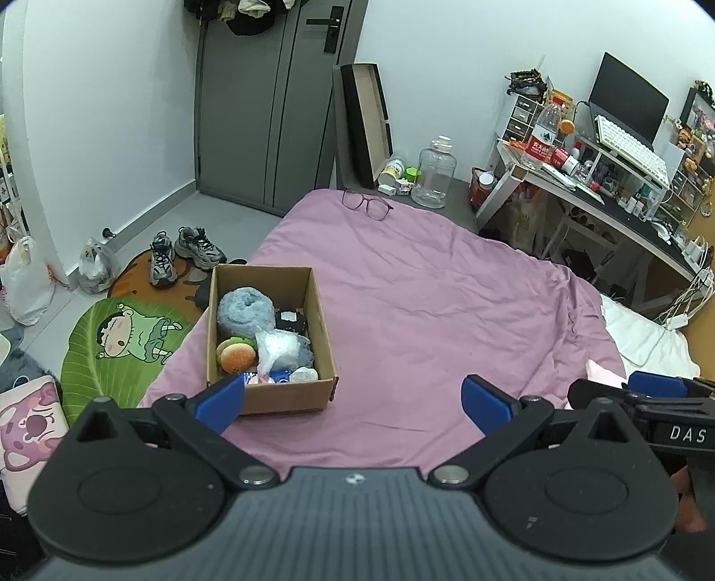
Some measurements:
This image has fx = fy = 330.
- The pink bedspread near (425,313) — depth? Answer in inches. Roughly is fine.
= 24
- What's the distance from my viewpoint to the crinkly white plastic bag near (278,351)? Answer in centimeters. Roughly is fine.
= 43
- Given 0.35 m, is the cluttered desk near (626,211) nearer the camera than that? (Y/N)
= N
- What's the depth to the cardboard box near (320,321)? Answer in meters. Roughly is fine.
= 0.46
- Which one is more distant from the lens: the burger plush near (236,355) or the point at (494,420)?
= burger plush near (236,355)
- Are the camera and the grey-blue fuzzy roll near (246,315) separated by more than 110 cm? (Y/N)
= N
